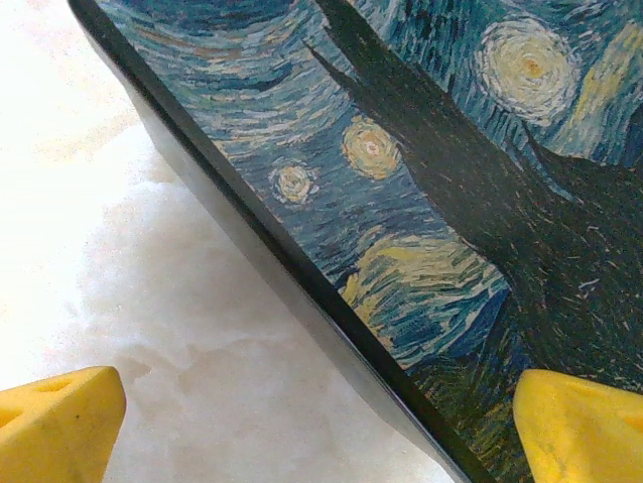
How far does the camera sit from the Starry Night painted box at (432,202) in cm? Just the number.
10.9
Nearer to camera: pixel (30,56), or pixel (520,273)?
pixel (520,273)
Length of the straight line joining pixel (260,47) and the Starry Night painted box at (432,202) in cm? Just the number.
6.2
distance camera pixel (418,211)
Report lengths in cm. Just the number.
10.8
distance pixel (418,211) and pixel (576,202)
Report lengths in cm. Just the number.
5.2
